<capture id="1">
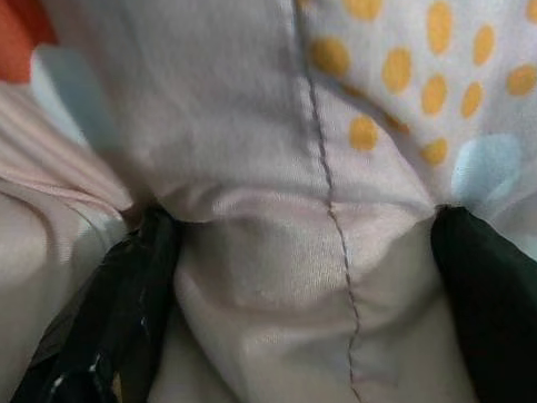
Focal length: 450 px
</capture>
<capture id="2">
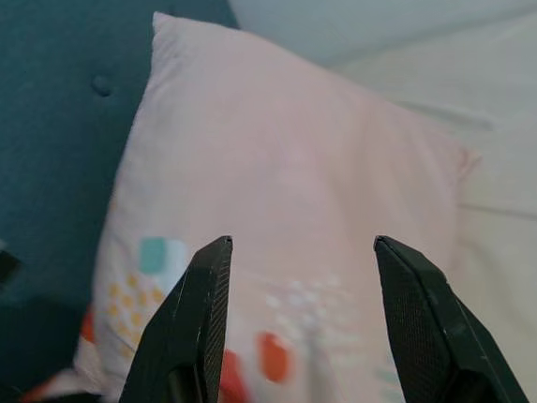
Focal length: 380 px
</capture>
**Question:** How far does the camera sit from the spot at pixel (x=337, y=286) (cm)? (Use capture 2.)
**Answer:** 26.3

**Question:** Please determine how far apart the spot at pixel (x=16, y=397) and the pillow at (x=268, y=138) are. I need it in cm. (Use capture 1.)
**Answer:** 5.1

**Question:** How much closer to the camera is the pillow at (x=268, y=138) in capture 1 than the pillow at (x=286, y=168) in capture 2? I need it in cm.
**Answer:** 22.1

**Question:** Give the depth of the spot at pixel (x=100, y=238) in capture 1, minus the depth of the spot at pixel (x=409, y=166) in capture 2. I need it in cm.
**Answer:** -29.5

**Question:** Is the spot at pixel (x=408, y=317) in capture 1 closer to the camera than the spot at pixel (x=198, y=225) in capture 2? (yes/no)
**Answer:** Yes

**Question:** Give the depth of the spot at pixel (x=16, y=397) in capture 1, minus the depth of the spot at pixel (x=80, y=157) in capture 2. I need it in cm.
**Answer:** -28.8

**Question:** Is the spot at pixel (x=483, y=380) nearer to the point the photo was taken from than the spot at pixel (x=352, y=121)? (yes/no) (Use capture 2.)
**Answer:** Yes

